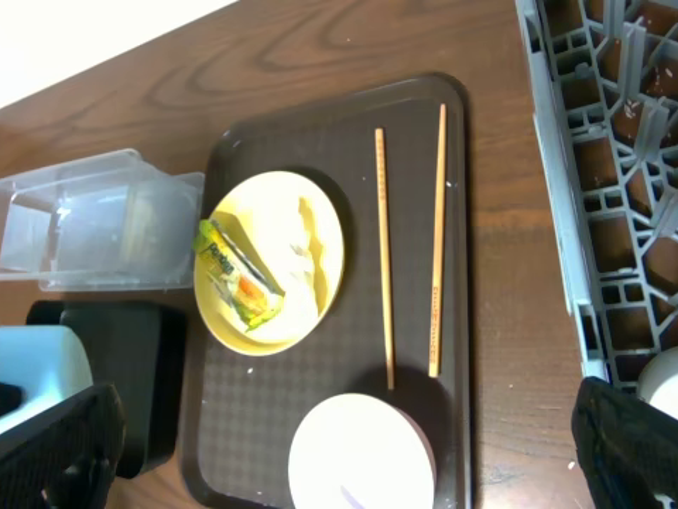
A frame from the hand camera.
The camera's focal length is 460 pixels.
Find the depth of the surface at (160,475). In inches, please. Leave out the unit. 19.5
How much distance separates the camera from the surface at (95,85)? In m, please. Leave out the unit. 0.717
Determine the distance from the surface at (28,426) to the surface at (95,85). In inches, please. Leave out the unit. 30.9
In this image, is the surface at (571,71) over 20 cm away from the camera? yes
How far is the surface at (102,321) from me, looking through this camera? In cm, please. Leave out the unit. 59.1
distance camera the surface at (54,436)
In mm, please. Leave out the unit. 74
